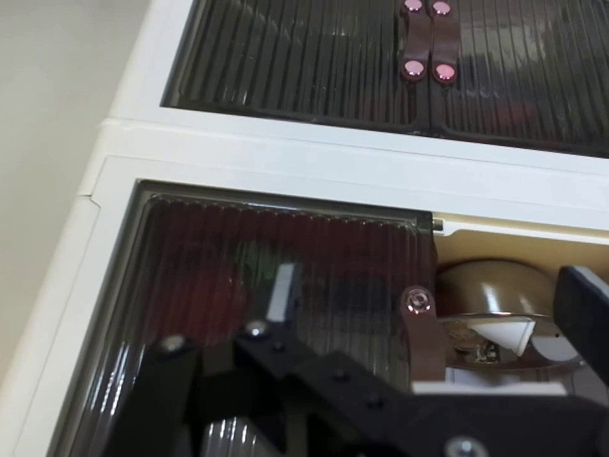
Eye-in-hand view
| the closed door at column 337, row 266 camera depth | 294 millimetres |
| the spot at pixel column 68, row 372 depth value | 264 millimetres |
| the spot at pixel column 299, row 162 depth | 318 millimetres |
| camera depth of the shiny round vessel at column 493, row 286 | 398 millimetres |
